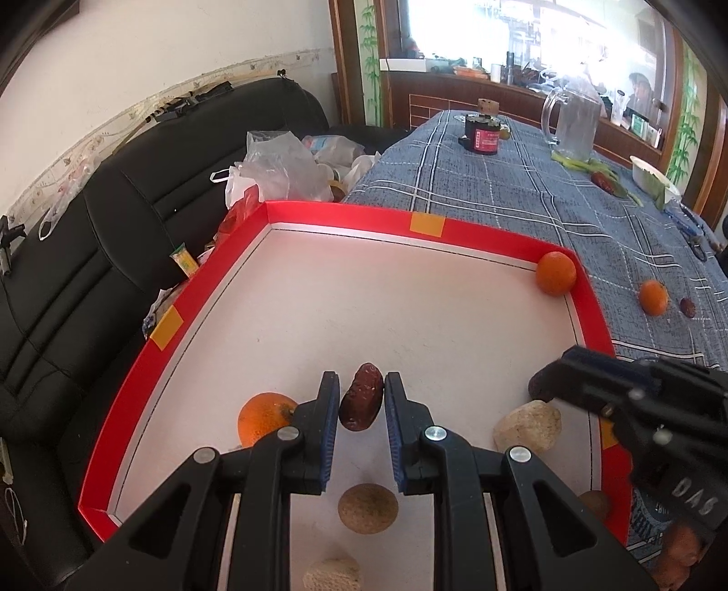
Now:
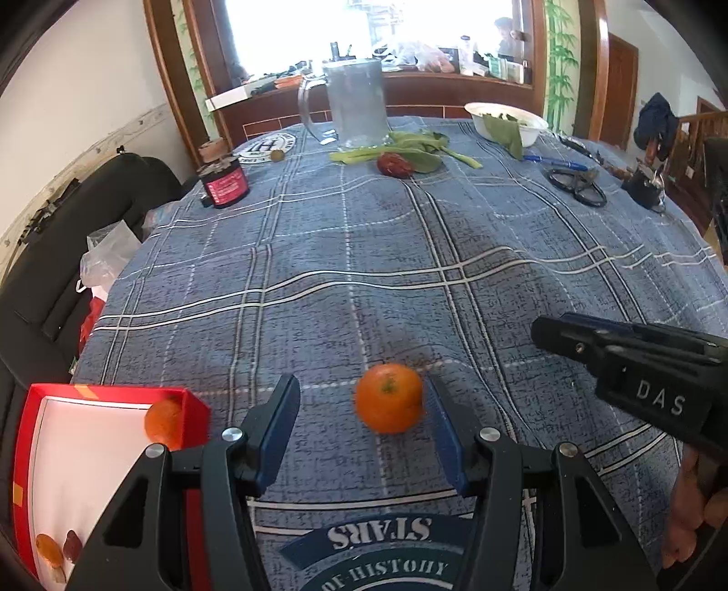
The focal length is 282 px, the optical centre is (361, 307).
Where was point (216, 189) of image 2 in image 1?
[482, 137]
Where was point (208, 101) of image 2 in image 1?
[383, 61]
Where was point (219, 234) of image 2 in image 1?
[495, 171]
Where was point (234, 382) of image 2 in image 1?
hidden
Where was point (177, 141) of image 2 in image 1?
[326, 86]
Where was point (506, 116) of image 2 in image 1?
[652, 175]
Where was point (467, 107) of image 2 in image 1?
[631, 158]
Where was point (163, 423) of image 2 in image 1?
[567, 265]
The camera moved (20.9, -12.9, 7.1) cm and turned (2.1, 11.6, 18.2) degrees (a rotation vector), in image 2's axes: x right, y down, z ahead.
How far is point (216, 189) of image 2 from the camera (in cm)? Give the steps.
In image 1: (482, 137)
Lens distortion: too large to triangulate
Estimated depth ≈ 30.4 cm
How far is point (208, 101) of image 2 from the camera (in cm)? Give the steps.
In image 1: (383, 61)
Lens distortion: too large to triangulate
Estimated depth ≈ 76.7 cm
